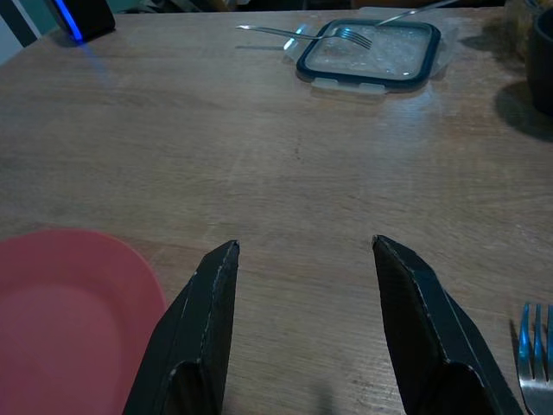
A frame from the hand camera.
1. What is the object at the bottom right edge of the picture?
It is a metal fork, partly cut off by the edge of the picture.
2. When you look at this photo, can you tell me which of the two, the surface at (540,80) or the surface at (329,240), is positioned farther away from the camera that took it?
I'd go with the surface at (540,80).
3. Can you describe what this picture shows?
A dark two-fingered gripper is open over a wooden table that has a pinkish-red plate, forks and a clear lid with a dark rim on it.
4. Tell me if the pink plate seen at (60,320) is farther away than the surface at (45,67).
Nope.
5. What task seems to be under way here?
Probably clearing or setting a table
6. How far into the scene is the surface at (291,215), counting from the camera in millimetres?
I'd say 261 mm.
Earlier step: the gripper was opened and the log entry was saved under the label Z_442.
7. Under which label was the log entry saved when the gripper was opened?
The log entry was saved under the label Z_442.
